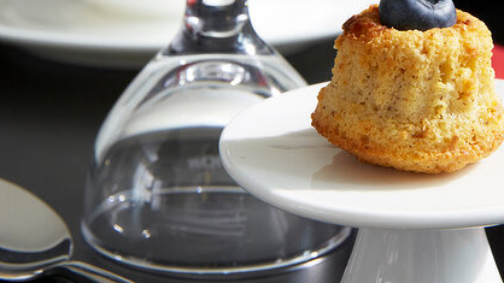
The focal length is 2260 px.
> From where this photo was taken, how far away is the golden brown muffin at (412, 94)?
It's roughly 49.7cm from the lens.
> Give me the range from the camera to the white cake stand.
Roughly 47.1cm.
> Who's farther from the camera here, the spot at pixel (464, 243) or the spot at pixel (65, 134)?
The spot at pixel (65, 134) is further away.
